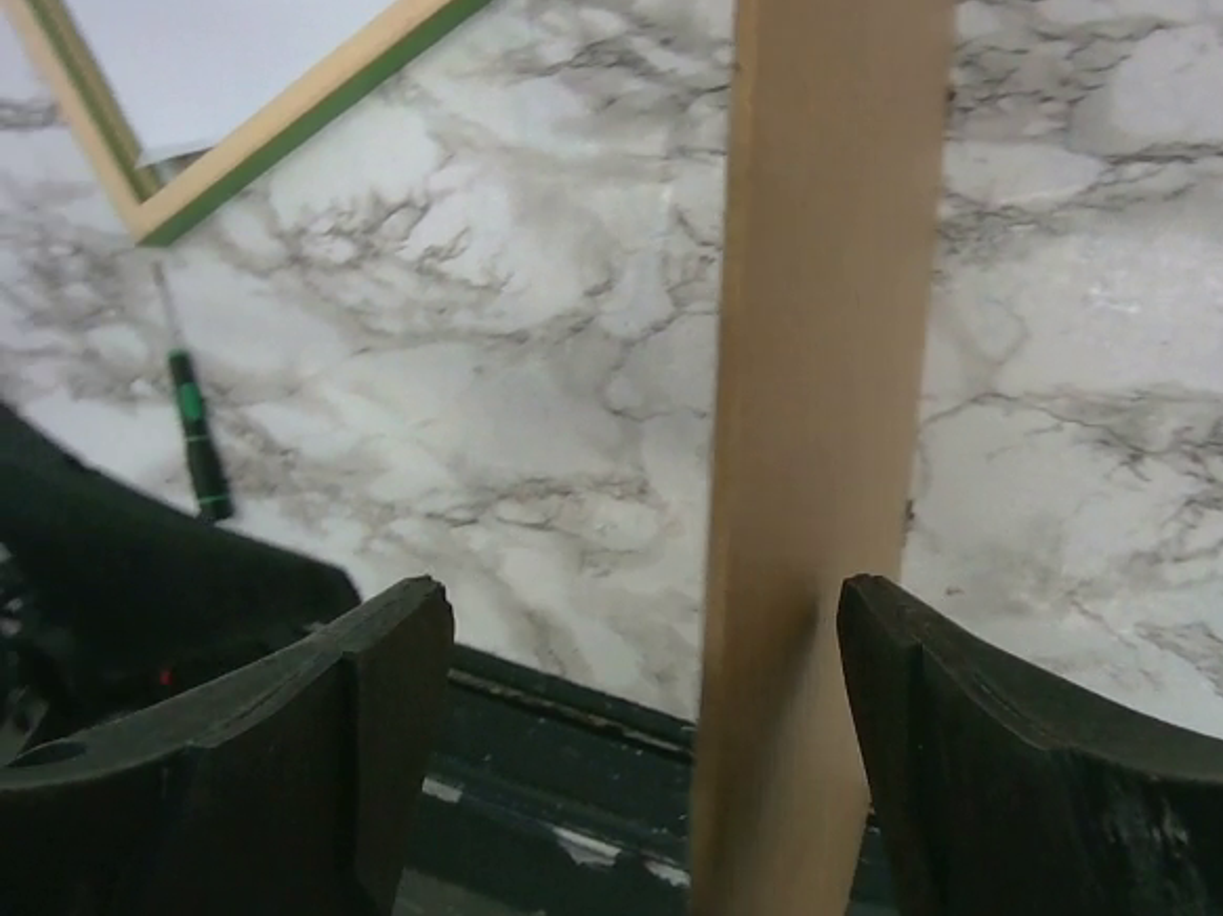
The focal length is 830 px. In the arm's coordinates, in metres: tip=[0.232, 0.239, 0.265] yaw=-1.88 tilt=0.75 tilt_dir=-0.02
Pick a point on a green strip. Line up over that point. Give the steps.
Green strip: pixel (450, 15)
Going straight down, the gripper lands at: (801, 449)
Offset right in the picture ≈ -0.163 m
Offset up in the picture ≈ 0.202 m
Picture right, in the arm's axes = (cos(yaw), sin(yaw)) = (cos(-1.88), sin(-1.88)) = (-0.304, -0.953)
Picture up, in the arm's axes = (-sin(yaw), cos(yaw)) = (0.953, -0.304)
Move = offset right · picture right + offset up · picture up = -0.163 · (-0.304, -0.953) + 0.202 · (0.953, -0.304) = (0.242, 0.094) m
Target = tip + move = (0.232, 0.239) + (0.242, 0.094) = (0.474, 0.333) m
Distance to move = √(0.242² + 0.094²) = 0.260 m
Already lined up (within 0.02 m)? 0.260 ≥ 0.02, so no
